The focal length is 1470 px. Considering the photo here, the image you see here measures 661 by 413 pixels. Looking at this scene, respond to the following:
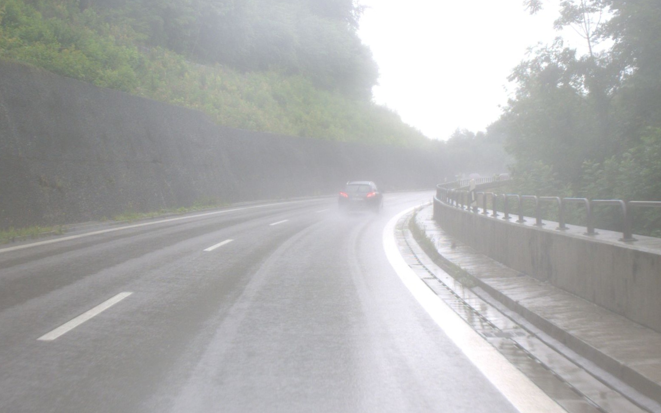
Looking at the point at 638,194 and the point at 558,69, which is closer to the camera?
the point at 638,194

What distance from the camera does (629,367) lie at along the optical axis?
11091 millimetres

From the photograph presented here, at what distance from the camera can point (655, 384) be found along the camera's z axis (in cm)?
1027

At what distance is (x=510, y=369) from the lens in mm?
11856

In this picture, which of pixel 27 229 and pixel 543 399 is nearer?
pixel 543 399

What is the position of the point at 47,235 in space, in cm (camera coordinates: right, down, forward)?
(-698, 70, 3621)

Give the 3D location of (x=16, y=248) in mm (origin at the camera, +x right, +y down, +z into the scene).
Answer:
(-6471, 863, 30217)

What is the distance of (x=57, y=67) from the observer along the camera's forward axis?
47549 millimetres

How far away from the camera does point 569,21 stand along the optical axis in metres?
44.0

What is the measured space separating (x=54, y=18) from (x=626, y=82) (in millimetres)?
37271

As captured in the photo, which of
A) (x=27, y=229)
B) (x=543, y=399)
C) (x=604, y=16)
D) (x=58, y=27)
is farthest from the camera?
(x=58, y=27)

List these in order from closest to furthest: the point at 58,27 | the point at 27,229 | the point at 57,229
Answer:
the point at 27,229
the point at 57,229
the point at 58,27

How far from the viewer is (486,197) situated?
2960cm

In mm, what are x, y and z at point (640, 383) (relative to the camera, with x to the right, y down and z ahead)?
(2235, 1269, 10675)

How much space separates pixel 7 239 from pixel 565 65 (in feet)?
60.9

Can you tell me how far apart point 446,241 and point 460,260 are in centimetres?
544

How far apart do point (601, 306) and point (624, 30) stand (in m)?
28.7

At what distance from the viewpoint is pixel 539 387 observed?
36.1 feet

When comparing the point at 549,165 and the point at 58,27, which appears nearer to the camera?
the point at 549,165

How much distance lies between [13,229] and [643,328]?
2263 cm

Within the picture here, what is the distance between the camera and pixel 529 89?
50055 mm

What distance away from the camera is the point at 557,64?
43.8 meters

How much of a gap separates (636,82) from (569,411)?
33390mm
